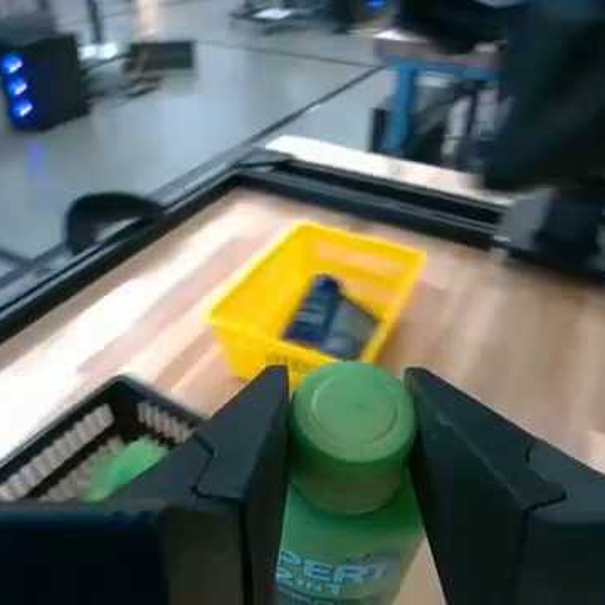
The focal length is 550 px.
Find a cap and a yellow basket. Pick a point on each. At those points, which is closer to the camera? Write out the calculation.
Cap: pixel (350, 414), depth ≈ 9.0 cm
Yellow basket: pixel (372, 266), depth ≈ 45.4 cm
Comparison: 9.0 < 45.4
Closer to the camera: cap
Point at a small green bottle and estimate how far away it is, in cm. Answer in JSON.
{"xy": [353, 526], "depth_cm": 9.2}
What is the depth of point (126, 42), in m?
4.266
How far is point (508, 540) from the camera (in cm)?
6.3
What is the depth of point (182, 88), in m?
3.996
